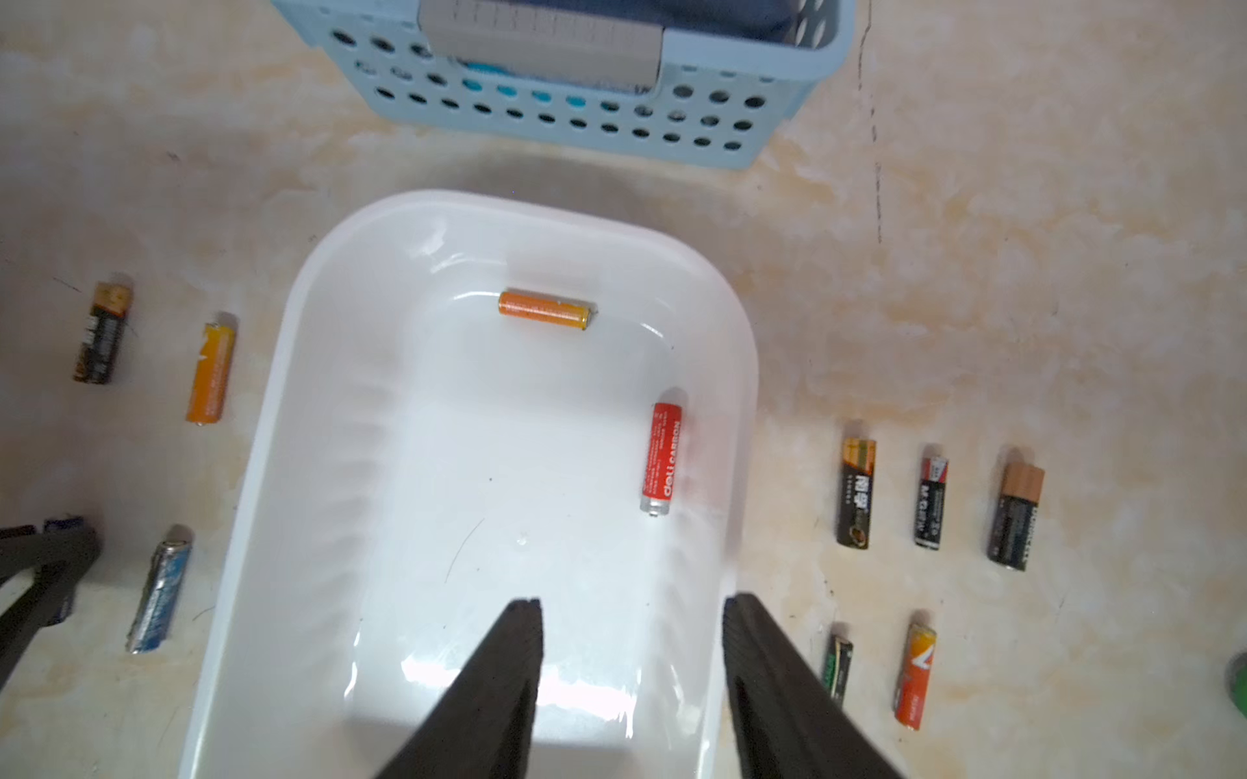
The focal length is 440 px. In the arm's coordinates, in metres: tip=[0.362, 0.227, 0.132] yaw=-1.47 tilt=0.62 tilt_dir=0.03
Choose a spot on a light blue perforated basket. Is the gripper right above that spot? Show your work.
Light blue perforated basket: pixel (374, 44)
Going straight down, the gripper lands at: (618, 536)
Gap right in the picture ≈ -0.098 m
Gap up in the picture ≈ 0.184 m
Picture right, in the arm's axes = (cos(yaw), sin(yaw)) = (cos(-1.47), sin(-1.47)) = (0.101, -0.995)
Picture up, in the arm's axes = (-sin(yaw), cos(yaw)) = (0.995, 0.101)
Move = gap right × picture right + gap up × picture up = -0.098 × (0.101, -0.995) + 0.184 × (0.995, 0.101) = (0.173, 0.116) m
Target = tip + move = (0.362, 0.227) + (0.173, 0.116) = (0.535, 0.343) m
Length of the move = √(0.173² + 0.116²) = 0.208 m
Lined up (within 0.02 m)? 0.208 ≥ 0.02, so no
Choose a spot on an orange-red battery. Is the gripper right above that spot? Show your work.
Orange-red battery: pixel (919, 647)
Going straight down, the gripper lands at: (618, 536)
Gap right in the picture ≈ 0.146 m
Gap up in the picture ≈ -0.049 m
Picture right, in the arm's axes = (cos(yaw), sin(yaw)) = (cos(-1.47), sin(-1.47)) = (0.101, -0.995)
Picture up, in the arm's axes = (-sin(yaw), cos(yaw)) = (0.995, 0.101)
Move = gap right × picture right + gap up × picture up = 0.146 × (0.101, -0.995) + (-0.049) × (0.995, 0.101) = (-0.034, -0.150) m
Target = tip + move = (0.362, 0.227) + (-0.034, -0.150) = (0.328, 0.077) m
Length of the move = √((-0.034)² + (-0.150)²) = 0.154 m
Lined up (within 0.02 m)? 0.154 ≥ 0.02, so no
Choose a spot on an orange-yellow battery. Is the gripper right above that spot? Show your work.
Orange-yellow battery: pixel (218, 336)
Going straight down, the gripper lands at: (618, 536)
Gap right in the picture ≈ -0.185 m
Gap up in the picture ≈ 0.086 m
Picture right, in the arm's axes = (cos(yaw), sin(yaw)) = (cos(-1.47), sin(-1.47)) = (0.101, -0.995)
Picture up, in the arm's axes = (-sin(yaw), cos(yaw)) = (0.995, 0.101)
Move = gap right × picture right + gap up × picture up = -0.185 × (0.101, -0.995) + 0.086 × (0.995, 0.101) = (0.067, 0.193) m
Target = tip + move = (0.362, 0.227) + (0.067, 0.193) = (0.429, 0.420) m
Length of the move = √(0.067² + 0.193²) = 0.204 m
Lined up (within 0.02 m)? 0.204 ≥ 0.02, so no
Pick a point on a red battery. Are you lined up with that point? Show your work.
Red battery: pixel (669, 415)
Going straight down, the gripper lands at: (618, 536)
Gap right in the picture ≈ 0.024 m
Gap up in the picture ≈ 0.054 m
Picture right, in the arm's axes = (cos(yaw), sin(yaw)) = (cos(-1.47), sin(-1.47)) = (0.101, -0.995)
Picture up, in the arm's axes = (-sin(yaw), cos(yaw)) = (0.995, 0.101)
Move = gap right × picture right + gap up × picture up = 0.024 × (0.101, -0.995) + 0.054 × (0.995, 0.101) = (0.056, -0.018) m
Target = tip + move = (0.362, 0.227) + (0.056, -0.018) = (0.418, 0.209) m
Length of the move = √(0.056² + (-0.018)²) = 0.059 m
Lined up (within 0.02 m)? 0.059 ≥ 0.02, so no
